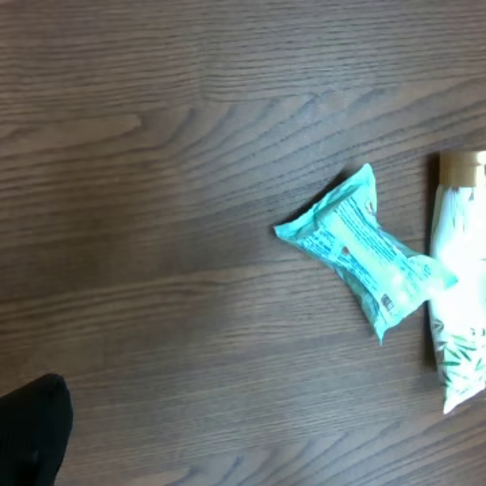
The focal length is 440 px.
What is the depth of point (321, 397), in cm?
37.5
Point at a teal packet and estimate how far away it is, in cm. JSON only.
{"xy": [394, 277], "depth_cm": 33.0}
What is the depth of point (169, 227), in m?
0.334
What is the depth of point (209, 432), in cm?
36.5
